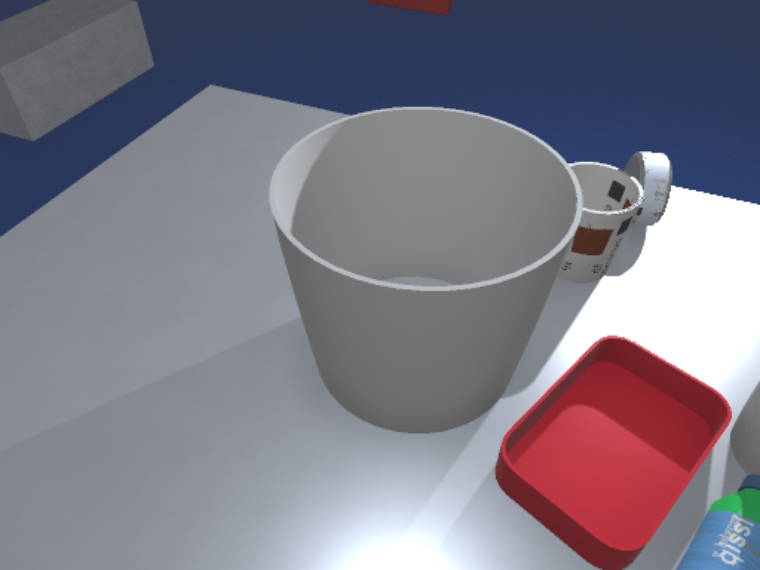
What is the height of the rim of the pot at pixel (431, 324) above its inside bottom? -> 18.9 centimetres
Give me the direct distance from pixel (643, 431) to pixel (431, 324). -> 25.2 centimetres
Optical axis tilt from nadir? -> 45°
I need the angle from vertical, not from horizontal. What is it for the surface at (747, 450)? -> 5°
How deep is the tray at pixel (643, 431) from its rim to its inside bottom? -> 3.5 centimetres
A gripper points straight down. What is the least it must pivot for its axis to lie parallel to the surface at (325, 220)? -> 6°
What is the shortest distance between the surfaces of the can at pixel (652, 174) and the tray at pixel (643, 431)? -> 19.6 centimetres
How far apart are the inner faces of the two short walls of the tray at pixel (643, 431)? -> 17.7 centimetres
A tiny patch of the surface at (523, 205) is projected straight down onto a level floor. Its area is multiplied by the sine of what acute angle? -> 6°
